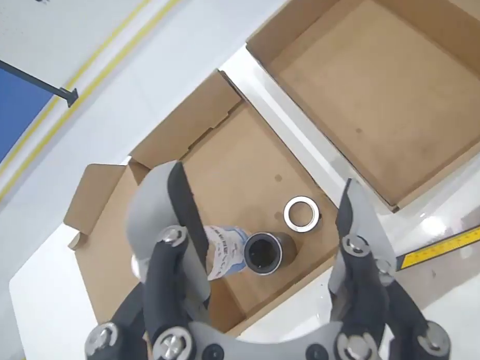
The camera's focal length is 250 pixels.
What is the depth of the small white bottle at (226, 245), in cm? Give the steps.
True size ≈ 5.7 cm
Endpoints: (226, 226), (228, 274)
Size in the image = √((228 − 226)² + (274 − 226)²) = 48 px
Depth = focal length × true size / size in the image = 250 × 5.7 / 48 = 29.7 cm
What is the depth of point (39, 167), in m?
2.09
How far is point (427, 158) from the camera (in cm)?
31.3
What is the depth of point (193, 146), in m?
0.45
